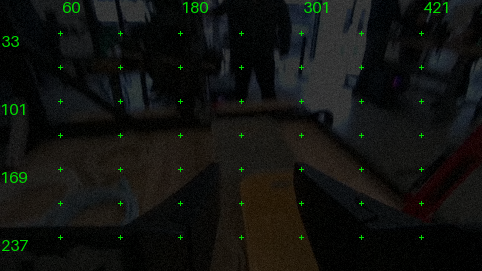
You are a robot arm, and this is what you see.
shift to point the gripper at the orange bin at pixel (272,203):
0.040 m right; 0.179 m down
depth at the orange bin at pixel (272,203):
0.385 m
